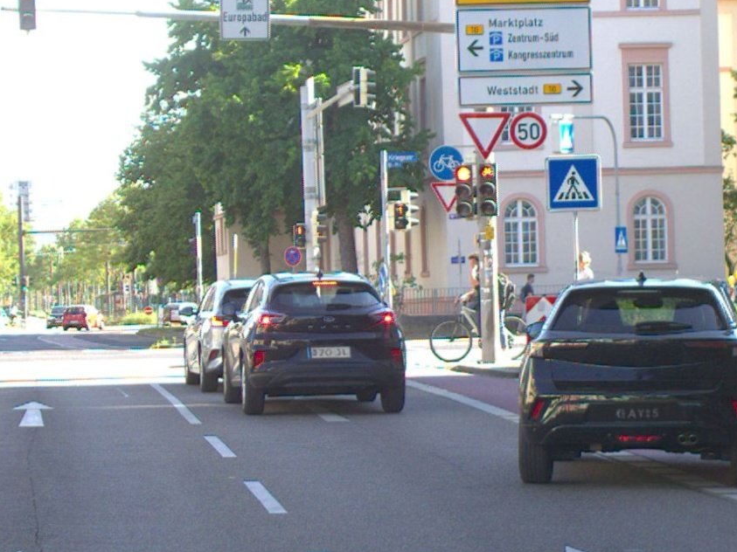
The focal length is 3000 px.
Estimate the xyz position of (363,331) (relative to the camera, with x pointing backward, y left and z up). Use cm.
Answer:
(-3178, 5, -59)

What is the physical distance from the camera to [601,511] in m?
19.8

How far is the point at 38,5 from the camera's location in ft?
149

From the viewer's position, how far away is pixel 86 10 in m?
45.1

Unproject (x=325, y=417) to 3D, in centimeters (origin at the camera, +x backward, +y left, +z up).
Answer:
(-3103, 44, -147)

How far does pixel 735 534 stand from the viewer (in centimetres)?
1812

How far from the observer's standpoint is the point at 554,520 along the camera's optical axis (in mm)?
19114

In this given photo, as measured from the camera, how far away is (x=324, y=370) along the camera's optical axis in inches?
1250

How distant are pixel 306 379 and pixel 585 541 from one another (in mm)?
14278

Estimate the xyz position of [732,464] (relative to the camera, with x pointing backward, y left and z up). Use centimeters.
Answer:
(-2153, -261, -134)

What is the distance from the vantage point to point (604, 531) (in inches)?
718

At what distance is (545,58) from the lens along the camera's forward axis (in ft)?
151

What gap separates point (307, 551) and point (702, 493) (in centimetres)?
508

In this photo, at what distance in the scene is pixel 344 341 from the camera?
31.8 metres
